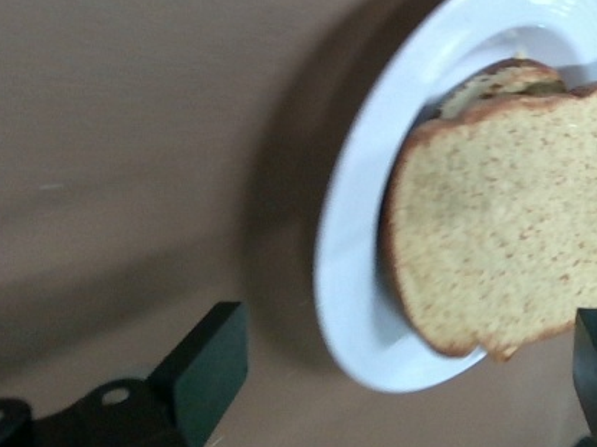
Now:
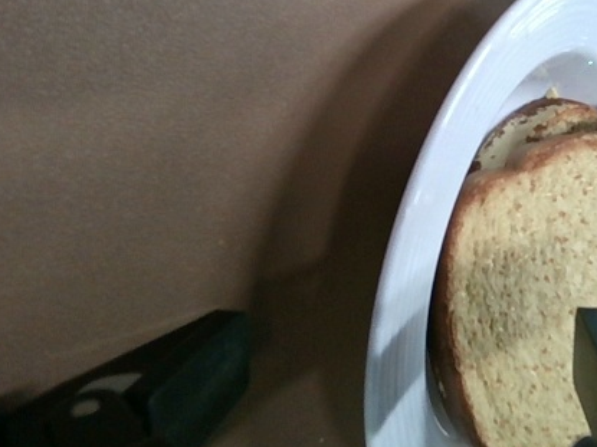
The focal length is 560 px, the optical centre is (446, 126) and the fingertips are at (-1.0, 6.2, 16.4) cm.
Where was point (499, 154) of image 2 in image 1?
[457, 106]
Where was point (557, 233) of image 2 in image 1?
[487, 174]
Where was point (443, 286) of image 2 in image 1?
[386, 206]
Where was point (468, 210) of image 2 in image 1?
[413, 151]
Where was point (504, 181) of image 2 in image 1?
[445, 131]
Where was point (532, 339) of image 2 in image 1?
[457, 251]
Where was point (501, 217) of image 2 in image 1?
[440, 158]
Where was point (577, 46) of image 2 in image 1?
[534, 21]
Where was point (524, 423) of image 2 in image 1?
[444, 309]
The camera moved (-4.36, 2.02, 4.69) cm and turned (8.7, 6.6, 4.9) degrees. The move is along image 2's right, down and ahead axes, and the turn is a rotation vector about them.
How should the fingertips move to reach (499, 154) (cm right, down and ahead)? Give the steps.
In image 1: (457, 106)
Lens distortion: small
With the camera's turn undone = (457, 106) rotated by (-8.7, -6.6, -4.9) degrees = (394, 193)
Parallax in x = 394 - 499 = -105 px
Pixels from centre = 394 - 446 = -52 px
Depth = (focal length * move right - pixels from centre * move ahead) / parallax = (560 * (-4.36) - (-52) * 4.69) / (-105) = (-2441.6 - (-243.88)) / (-105) = -2197.72 / (-105) = 20.9 cm
Right of the camera = (x - centre x) * depth / focal length = (499 - 446) * 20.9 / 560 = 2.0 cm
Down from the camera = (y - centre y) * depth / focal length = (154 - 126) * 20.9 / 560 = 1.0 cm
From the fingertips = (right, down, depth) - fingertips = (2.0, 1.0, 20.9) - (-1.0, 6.2, 16.4) = (3.0, -5.2, 4.5) cm
Between the fingers? no
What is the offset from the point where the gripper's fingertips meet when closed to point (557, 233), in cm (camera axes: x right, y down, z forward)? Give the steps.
In image 1: (487, 174)
Lens distortion: small
With the camera's turn undone = (487, 174) rotated by (-8.7, -6.6, -4.9) degrees = (430, 260)
Parallax in x = 430 - 557 = -127 px
Pixels from centre = 430 - 446 = -16 px
Depth = (focal length * move right - pixels from centre * move ahead) / parallax = (560 * (-4.36) - (-16) * 4.69) / (-127) = (-2441.6 - (-75.04)) / (-127) = -2366.56 / (-127) = 18.6 cm
Right of the camera = (x - centre x) * depth / focal length = (557 - 446) * 18.6 / 560 = 3.7 cm
Down from the camera = (y - centre y) * depth / focal length = (233 - 126) * 18.6 / 560 = 3.6 cm
From the fingertips = (right, down, depth) - fingertips = (3.7, 3.6, 18.6) - (-1.0, 6.2, 16.4) = (4.7, -2.6, 2.2) cm
Between the fingers? no
